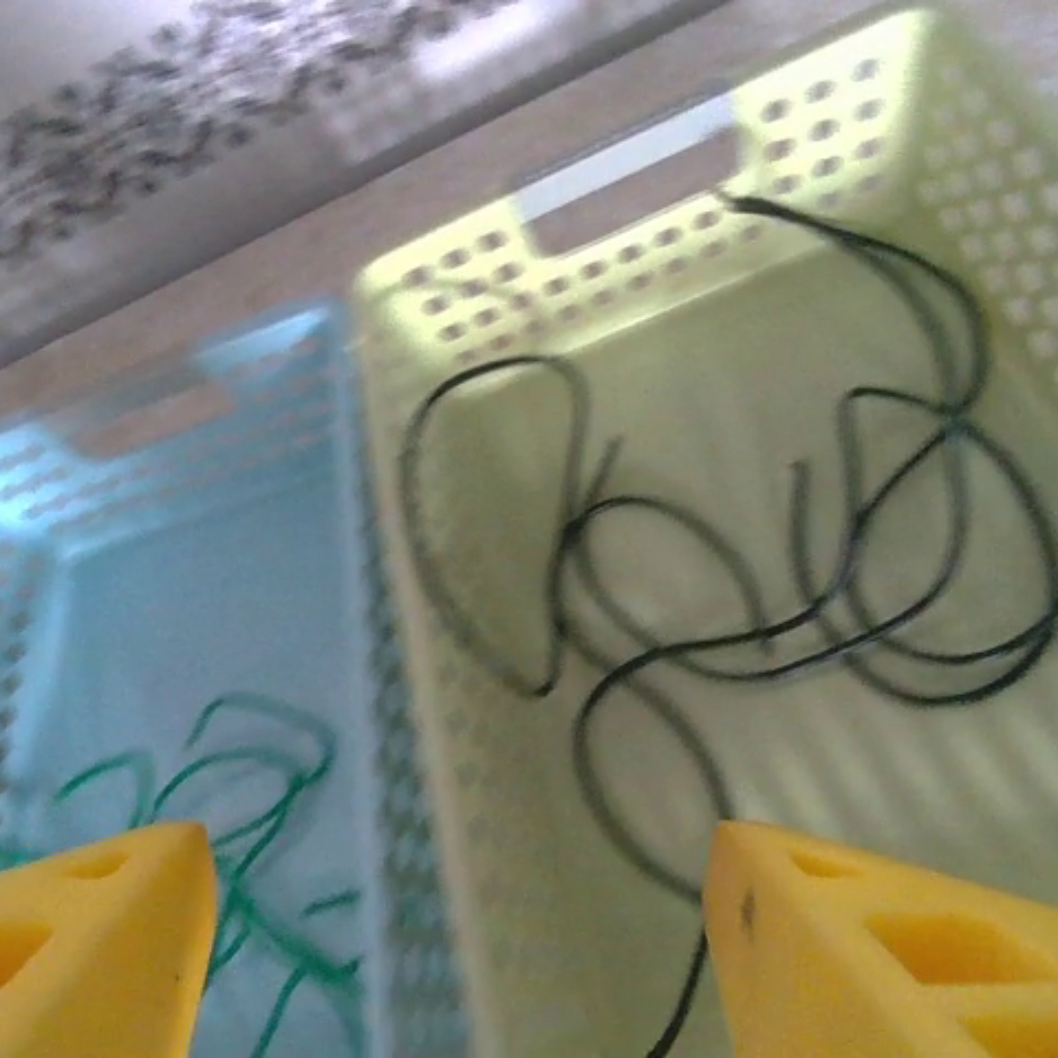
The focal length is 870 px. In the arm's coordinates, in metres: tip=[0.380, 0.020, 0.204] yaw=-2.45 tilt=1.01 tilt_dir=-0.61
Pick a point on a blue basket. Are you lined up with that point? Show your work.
Blue basket: pixel (153, 549)
Where the gripper would land if lowered vertically: (718, 954)
Error right in the image: about -0.230 m
Error up in the image: about 0.176 m
Image right, in the arm's axes = (cos(yaw), sin(yaw)) = (cos(-2.45), sin(-2.45)) = (-0.770, -0.638)
Image up, in the arm's axes = (-sin(yaw), cos(yaw)) = (0.638, -0.770)
Move = error right * image right + error up * image up = -0.230 * (-0.770, -0.638) + 0.176 * (0.638, -0.770) = (0.289, 0.011) m
Goal = tip + move = (0.380, 0.020) + (0.289, 0.011) = (0.669, 0.031) m
Distance to move = sqrt(0.289^2 + 0.011^2) = 0.289 m
Lined up (within 0.02 m)? 0.289 >= 0.02, so no
